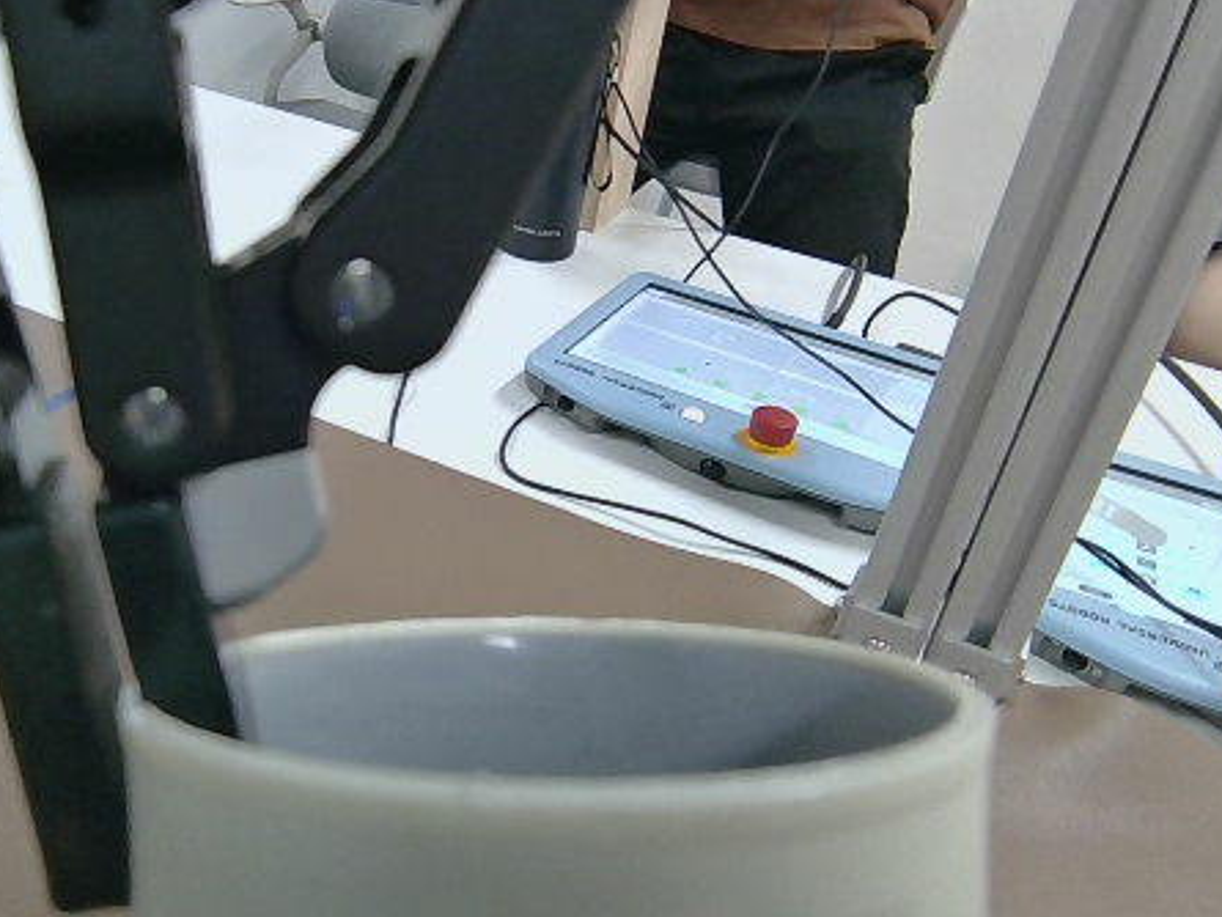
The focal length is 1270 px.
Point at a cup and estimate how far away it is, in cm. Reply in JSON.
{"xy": [495, 866], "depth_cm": 8.4}
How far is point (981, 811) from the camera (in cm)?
10.4
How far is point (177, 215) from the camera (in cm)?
9.6
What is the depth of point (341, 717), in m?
0.149
